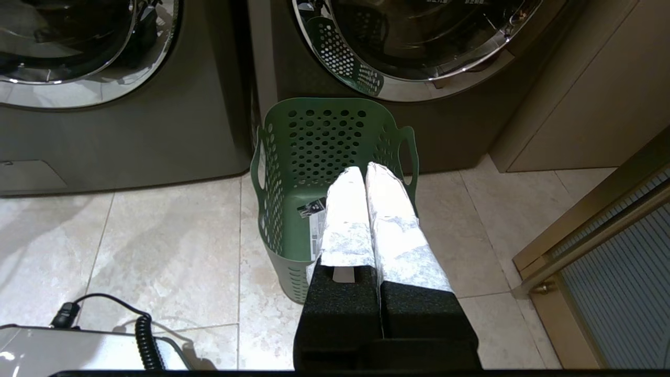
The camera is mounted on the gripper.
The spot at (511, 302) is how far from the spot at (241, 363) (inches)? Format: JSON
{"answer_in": 25.7}
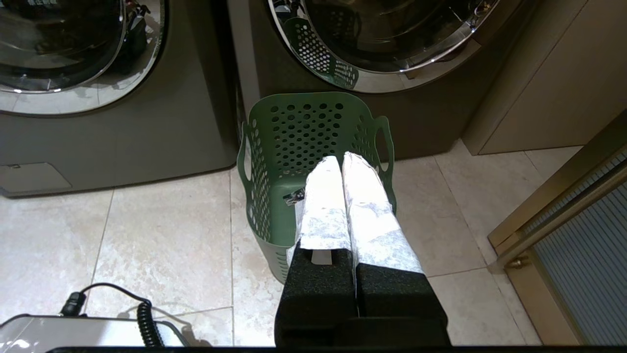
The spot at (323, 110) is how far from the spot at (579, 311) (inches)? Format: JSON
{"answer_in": 27.9}
